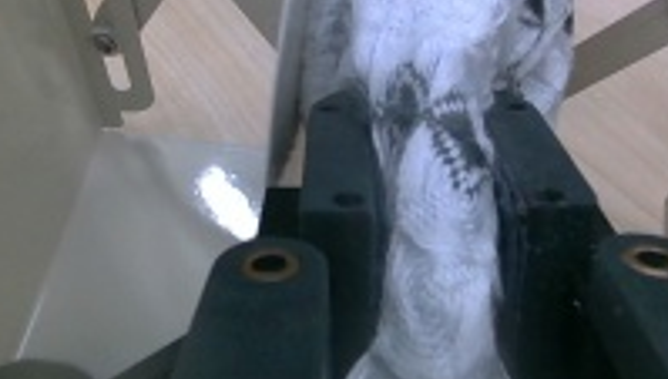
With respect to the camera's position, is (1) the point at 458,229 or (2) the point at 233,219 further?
(2) the point at 233,219

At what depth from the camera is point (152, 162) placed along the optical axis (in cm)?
25.5

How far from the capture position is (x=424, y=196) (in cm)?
8.7

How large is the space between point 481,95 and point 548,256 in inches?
0.91

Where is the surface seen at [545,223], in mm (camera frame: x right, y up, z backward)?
(22, -3, -76)

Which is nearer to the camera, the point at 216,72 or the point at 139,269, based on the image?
the point at 139,269

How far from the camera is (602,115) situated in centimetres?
27.3

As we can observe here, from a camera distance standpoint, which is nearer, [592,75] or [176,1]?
[592,75]

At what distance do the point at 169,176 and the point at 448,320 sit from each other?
0.601 feet

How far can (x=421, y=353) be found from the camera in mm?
85

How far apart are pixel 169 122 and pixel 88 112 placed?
0.030 meters

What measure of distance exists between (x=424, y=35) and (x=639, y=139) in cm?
20.4

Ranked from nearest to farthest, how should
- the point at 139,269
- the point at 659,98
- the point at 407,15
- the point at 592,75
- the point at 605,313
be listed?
the point at 605,313 < the point at 407,15 < the point at 592,75 < the point at 139,269 < the point at 659,98

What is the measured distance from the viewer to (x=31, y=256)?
0.222 m

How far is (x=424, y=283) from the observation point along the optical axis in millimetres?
86

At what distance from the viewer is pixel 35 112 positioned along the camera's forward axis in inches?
8.28

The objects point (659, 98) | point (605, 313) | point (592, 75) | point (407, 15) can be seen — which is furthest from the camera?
point (659, 98)

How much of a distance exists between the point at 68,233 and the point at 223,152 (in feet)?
0.186

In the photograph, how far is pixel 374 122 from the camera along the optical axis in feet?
0.307

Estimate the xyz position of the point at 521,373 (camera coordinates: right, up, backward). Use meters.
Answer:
(0.020, -0.020, -0.081)

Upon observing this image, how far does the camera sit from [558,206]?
7.6 cm

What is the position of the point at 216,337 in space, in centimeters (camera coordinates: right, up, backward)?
(-1.0, -1.2, -6.3)

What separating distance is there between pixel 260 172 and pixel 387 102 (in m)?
0.166
